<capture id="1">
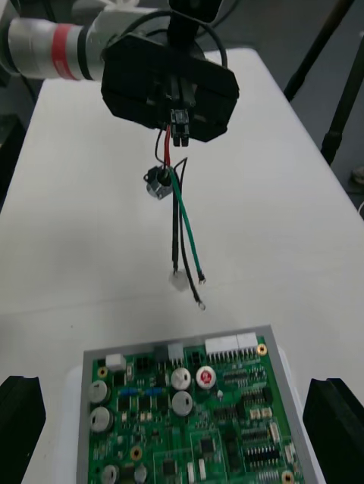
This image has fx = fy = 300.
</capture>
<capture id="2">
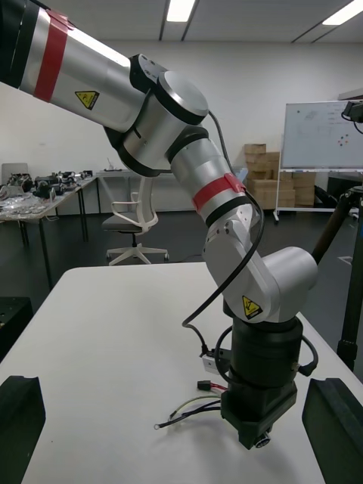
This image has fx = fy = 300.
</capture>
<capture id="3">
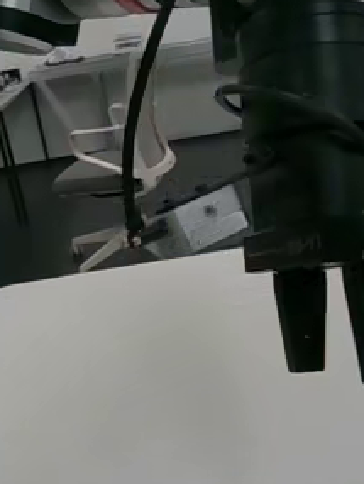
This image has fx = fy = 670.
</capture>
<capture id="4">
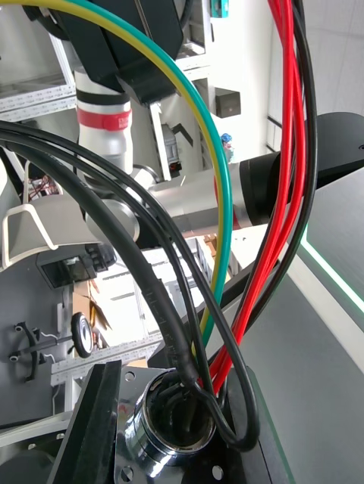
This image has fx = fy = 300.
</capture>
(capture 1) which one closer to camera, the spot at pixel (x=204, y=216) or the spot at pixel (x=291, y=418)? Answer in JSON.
{"result": "spot at pixel (x=291, y=418)"}
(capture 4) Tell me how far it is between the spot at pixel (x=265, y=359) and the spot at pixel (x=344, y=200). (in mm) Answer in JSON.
{"result_mm": 118}
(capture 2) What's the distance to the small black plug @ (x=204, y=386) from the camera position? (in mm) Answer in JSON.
{"result_mm": 556}
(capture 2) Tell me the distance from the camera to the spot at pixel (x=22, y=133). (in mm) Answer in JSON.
{"result_mm": 4537}
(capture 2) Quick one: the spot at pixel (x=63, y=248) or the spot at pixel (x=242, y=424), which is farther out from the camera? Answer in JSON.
{"result": "spot at pixel (x=63, y=248)"}
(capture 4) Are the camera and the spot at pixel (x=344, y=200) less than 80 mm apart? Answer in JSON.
{"result": false}
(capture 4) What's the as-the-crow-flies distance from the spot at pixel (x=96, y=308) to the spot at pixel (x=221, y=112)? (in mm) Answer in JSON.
{"result_mm": 2085}
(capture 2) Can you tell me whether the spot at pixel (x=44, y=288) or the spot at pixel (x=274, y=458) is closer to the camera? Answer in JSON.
{"result": "spot at pixel (x=274, y=458)"}
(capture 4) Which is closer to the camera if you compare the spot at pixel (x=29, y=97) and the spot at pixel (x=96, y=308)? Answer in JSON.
{"result": "spot at pixel (x=29, y=97)"}
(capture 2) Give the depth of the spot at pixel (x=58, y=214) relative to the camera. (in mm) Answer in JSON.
{"result_mm": 4902}
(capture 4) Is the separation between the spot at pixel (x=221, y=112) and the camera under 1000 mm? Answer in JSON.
{"result": false}
